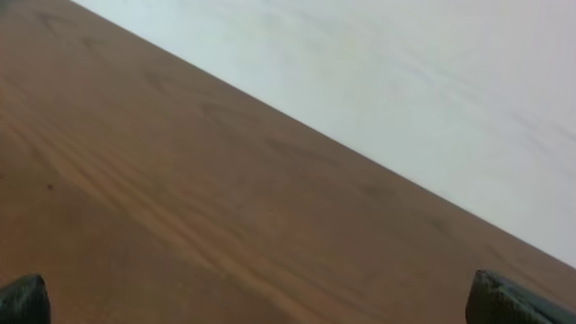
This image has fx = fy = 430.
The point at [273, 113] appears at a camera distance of 24.3 inches.
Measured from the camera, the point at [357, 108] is 23.6 inches away.
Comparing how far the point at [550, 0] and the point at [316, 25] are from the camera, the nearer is the point at [550, 0].
